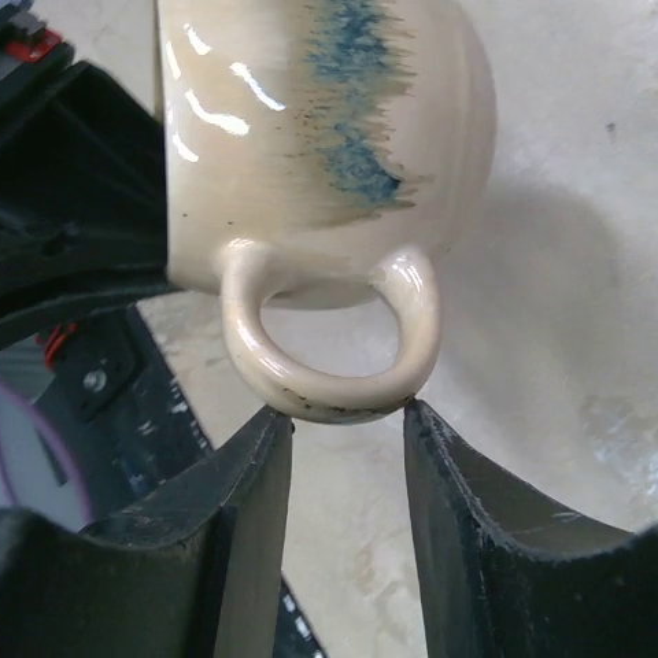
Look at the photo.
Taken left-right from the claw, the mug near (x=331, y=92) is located 0.1 inches left.
